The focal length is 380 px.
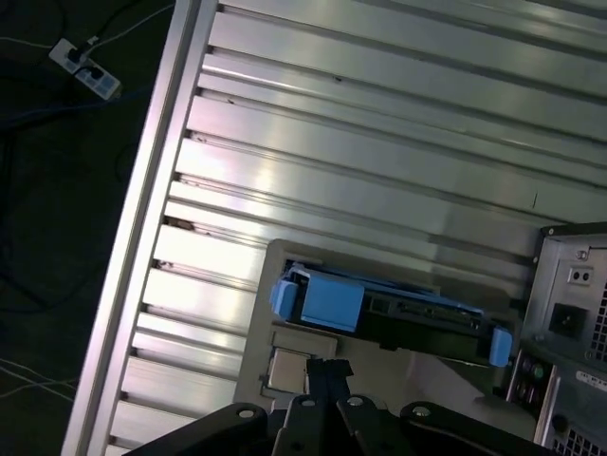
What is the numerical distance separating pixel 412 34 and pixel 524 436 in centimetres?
32.5

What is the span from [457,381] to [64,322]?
1246mm

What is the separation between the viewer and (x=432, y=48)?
34.3 cm

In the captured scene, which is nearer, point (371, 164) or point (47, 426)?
point (371, 164)

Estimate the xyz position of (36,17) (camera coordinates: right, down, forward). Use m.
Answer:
(-0.833, -0.675, 1.173)

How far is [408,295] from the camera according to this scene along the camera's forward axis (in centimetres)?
21.5

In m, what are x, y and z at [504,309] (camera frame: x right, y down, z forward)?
(0.178, 0.067, 0.327)

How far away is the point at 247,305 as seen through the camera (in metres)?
0.33

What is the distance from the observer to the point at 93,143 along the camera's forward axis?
1162mm

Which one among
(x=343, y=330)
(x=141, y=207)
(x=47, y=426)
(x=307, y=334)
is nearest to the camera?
(x=343, y=330)

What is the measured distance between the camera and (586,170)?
0.34 metres

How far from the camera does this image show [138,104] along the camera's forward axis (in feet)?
3.85

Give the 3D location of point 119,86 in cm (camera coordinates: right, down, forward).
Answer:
(-57.0, -45.5, 116.9)

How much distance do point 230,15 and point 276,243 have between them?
8.41 inches

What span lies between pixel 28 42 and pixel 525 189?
4.769 ft

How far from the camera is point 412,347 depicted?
0.588 feet

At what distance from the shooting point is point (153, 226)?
335 mm

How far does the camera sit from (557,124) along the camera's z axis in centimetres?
34.1

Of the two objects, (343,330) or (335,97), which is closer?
(343,330)

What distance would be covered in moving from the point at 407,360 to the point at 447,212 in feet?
0.44

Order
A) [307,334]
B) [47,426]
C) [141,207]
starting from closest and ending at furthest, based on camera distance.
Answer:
[307,334], [141,207], [47,426]

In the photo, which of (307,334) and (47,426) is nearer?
(307,334)

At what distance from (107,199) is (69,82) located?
0.39 metres
